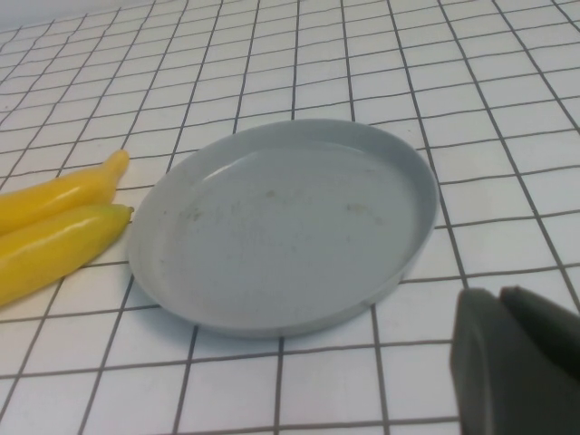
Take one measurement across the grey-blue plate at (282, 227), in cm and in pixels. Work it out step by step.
True span ≈ 19.1 cm
Edge pixels: (130, 266), (437, 192)
Span in the image = √((437 − 130)² + (266 − 192)²) = 316 px
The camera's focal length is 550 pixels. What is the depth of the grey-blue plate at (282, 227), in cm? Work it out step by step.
Depth = focal length × true span / span in the image = 550 × 19.1 / 316 = 33.2 cm
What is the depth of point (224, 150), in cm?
41.5
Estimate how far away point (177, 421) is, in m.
0.27
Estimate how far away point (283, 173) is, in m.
0.40
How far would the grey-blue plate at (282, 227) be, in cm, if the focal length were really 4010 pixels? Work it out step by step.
Depth = focal length × true span / span in the image = 4010 × 19.1 / 316 = 242.4 cm
